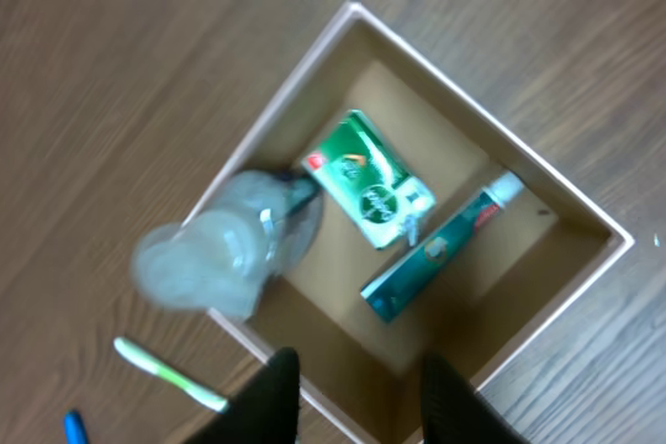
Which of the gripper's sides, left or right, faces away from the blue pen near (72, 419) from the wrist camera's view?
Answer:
right
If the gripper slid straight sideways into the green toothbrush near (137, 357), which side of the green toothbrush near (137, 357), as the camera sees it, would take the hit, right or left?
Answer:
right
